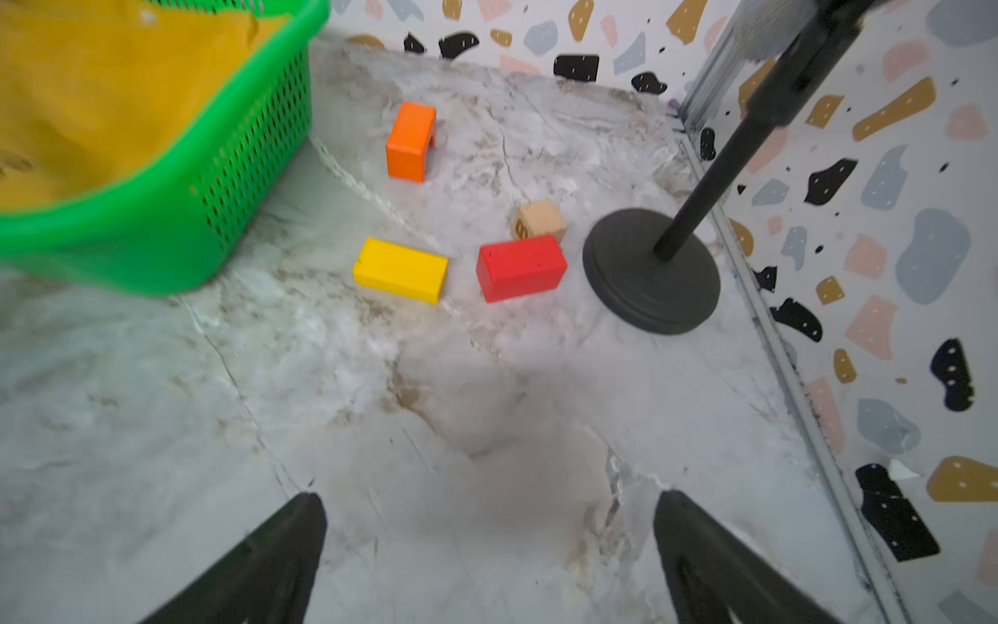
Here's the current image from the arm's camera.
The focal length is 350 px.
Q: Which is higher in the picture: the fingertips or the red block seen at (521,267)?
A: the red block seen at (521,267)
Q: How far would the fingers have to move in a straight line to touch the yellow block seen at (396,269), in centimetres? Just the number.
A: 17.5
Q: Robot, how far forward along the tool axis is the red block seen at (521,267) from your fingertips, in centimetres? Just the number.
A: 16.3
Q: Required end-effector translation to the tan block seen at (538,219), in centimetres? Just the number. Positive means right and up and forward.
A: (3.3, 2.7, 20.1)
